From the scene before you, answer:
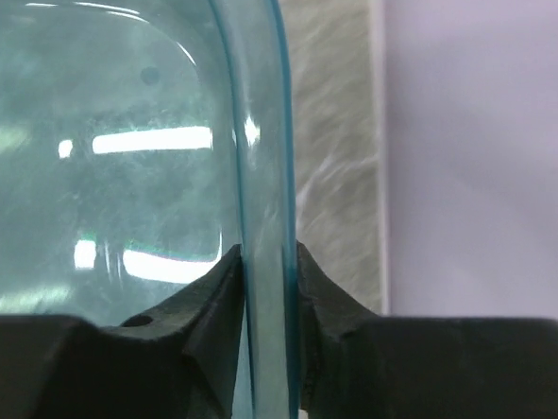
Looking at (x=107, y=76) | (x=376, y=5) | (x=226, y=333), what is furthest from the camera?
(x=376, y=5)

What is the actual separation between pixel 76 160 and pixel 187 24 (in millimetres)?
99

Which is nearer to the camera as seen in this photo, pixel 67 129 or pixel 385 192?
pixel 67 129

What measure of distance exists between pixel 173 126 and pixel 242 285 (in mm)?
123

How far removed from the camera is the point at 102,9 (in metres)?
0.194

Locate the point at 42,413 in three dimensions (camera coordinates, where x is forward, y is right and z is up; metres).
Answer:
(0.035, -0.022, -0.019)

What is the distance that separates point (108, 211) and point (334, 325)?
186mm

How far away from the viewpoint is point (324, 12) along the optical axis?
23.0 cm

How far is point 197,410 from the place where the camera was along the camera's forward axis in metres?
0.080

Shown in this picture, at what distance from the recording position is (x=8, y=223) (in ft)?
0.668

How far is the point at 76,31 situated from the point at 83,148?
6.1 centimetres

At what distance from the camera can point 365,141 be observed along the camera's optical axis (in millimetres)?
259

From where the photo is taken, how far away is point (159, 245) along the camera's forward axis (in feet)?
0.760

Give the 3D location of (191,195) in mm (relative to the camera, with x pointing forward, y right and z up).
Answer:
(231, -54, 9)

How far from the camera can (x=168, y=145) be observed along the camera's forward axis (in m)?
0.220

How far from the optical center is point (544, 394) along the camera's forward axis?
0.097ft

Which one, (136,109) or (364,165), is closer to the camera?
(136,109)

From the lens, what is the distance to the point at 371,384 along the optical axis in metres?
0.042

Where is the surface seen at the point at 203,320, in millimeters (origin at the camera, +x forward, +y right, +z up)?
(83, -17, -25)

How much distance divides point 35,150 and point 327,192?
6.97 inches

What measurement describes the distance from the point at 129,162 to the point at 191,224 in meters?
0.052

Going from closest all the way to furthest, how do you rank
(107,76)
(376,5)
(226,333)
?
(226,333) < (107,76) < (376,5)

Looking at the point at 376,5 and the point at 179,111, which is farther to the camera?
the point at 376,5
